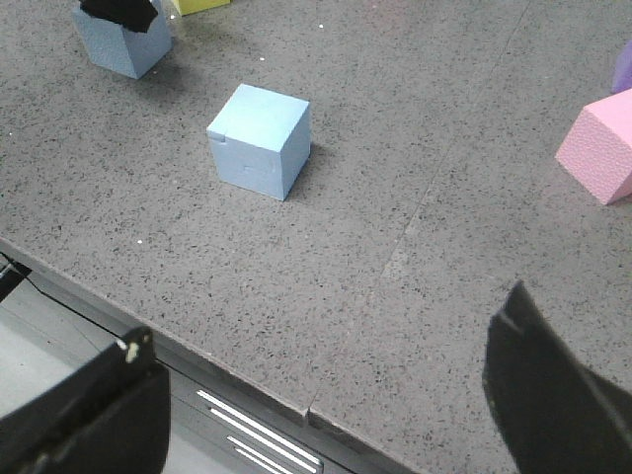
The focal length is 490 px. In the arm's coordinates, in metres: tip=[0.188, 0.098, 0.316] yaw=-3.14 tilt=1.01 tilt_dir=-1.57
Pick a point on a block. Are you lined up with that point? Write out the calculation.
Block: pixel (260, 137)
Going straight down, the gripper lands: below the image
Gap right in the image ≈ -0.045 m
Gap up in the image ≈ 0.228 m
Image right, in the arm's axes = (cos(yaw), sin(yaw)) = (cos(-3.14), sin(-3.14)) = (-1.000, -0.002)
Image up, in the arm's axes = (-sin(yaw), cos(yaw)) = (0.002, -1.000)
Move = gap right * image right + gap up * image up = -0.045 * (-1.000, -0.002) + 0.228 * (0.002, -1.000) = (0.045, -0.228) m
Goal = tip + move = (0.188, 0.098) + (0.045, -0.228) = (0.233, -0.130) m
Distance to move = sqrt(0.045^2 + (-0.228)^2) = 0.232 m
Lined up (within 0.02 m)? 0.232 >= 0.02, so no
